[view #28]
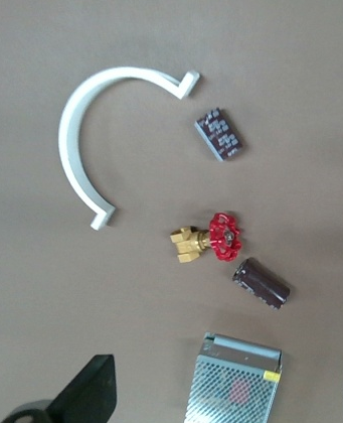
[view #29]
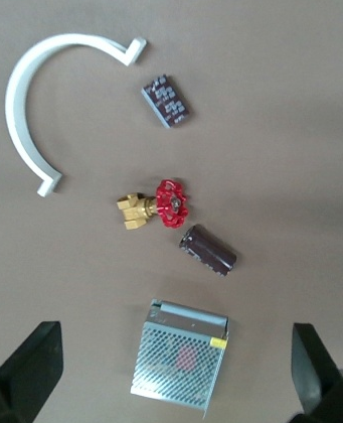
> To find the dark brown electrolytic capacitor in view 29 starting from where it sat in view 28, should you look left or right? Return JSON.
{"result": "left"}
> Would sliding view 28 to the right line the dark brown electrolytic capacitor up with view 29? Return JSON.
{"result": "no"}
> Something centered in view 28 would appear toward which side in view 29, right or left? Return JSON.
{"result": "left"}
